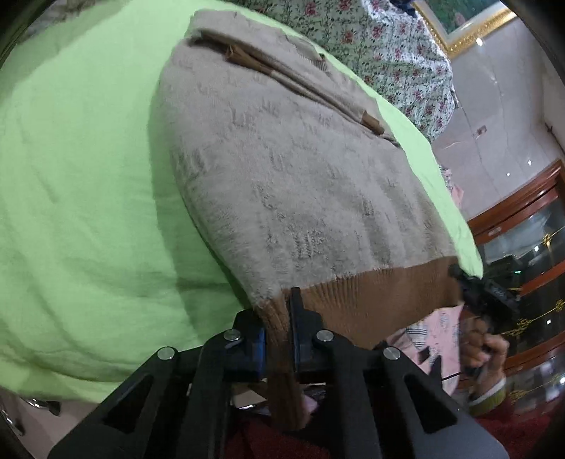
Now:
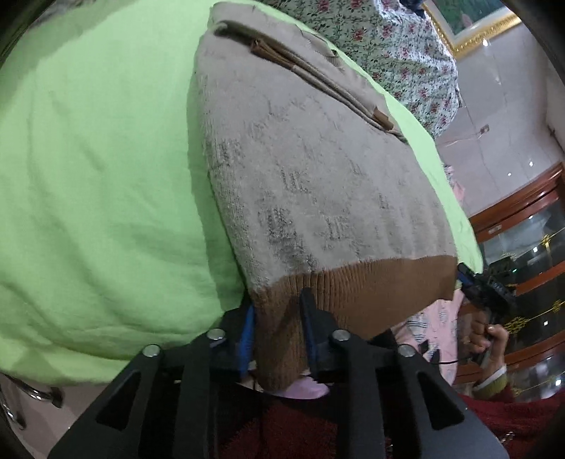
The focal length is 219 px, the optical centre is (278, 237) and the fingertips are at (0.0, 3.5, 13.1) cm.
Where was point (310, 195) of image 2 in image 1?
[278, 211]
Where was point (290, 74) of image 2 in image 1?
[268, 81]
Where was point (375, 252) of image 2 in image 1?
[356, 266]
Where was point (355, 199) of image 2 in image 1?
[331, 209]
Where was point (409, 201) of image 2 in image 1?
[398, 206]
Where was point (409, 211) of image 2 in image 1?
[399, 217]
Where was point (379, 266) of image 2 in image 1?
[361, 279]
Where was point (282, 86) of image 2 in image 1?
[257, 93]
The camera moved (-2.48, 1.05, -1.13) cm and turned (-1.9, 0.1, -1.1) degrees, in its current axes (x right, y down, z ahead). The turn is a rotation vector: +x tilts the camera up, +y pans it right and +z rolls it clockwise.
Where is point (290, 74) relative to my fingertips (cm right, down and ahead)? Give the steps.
Same point in image 1: (268, 81)
Lens distortion: too large to triangulate
Estimated depth: about 22.9 cm
Right of the camera: about 1.5 cm
Down from the camera: about -21.4 cm
From the fingertips = (right, down, depth) - fingertips = (1.5, -21.4, 22.9) - (0.0, 3.5, 13.1) = (1.5, -24.9, 9.8) cm
Would closing now pinch that exact spot? no
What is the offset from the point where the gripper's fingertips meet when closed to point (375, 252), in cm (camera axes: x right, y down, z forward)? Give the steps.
Same point in image 1: (356, 266)
Lens distortion: too large to triangulate
Estimated depth: about 18.0 cm
Right of the camera: about 8.6 cm
Down from the camera: about 1.4 cm
From the fingertips = (right, down, depth) - fingertips = (8.6, 1.4, 18.0) - (0.0, 3.5, 13.1) = (8.6, -2.1, 4.9) cm
Would closing now pinch that exact spot? no
